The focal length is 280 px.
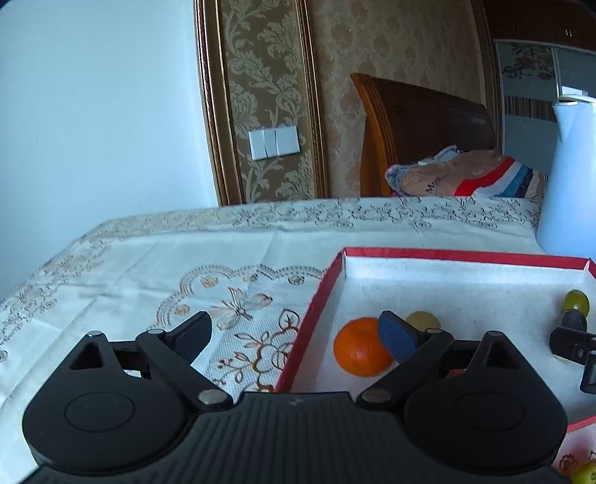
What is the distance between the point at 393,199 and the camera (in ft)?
1.684

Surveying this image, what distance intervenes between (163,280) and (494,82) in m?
3.387

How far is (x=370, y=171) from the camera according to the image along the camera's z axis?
1.126m

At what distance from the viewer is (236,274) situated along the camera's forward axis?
0.325 metres

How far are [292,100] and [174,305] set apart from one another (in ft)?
2.642

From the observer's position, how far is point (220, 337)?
0.229 metres

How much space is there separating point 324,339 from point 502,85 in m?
3.867

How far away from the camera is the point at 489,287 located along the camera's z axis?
236mm

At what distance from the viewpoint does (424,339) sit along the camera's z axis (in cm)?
9.4

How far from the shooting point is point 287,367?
15.7 cm

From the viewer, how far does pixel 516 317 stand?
192 mm

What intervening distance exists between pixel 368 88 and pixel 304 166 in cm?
46.2

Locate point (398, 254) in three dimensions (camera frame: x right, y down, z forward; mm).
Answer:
(104, 7, 266)

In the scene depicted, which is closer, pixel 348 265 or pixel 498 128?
pixel 348 265

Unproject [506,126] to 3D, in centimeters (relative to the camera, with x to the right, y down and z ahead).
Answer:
(262.6, -150.5, 246.3)

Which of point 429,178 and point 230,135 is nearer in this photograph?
point 230,135

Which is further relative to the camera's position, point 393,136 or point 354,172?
point 354,172

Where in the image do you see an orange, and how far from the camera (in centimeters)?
[359, 348], 16.7 centimeters
